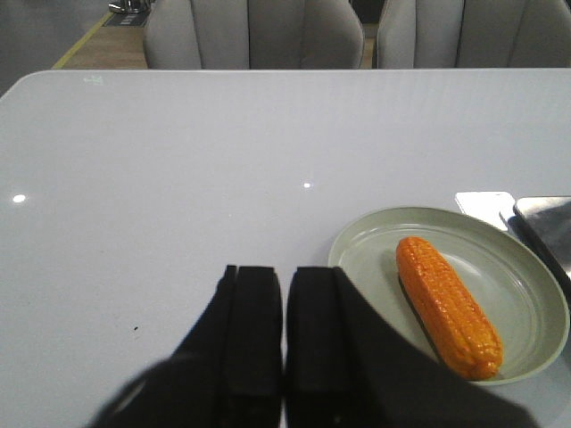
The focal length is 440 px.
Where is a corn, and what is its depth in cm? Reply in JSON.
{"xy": [467, 341], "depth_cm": 31.3}
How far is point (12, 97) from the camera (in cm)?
71.0
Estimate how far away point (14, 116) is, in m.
0.66
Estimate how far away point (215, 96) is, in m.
0.73
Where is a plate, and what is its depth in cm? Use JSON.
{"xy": [518, 293], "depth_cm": 39.1}
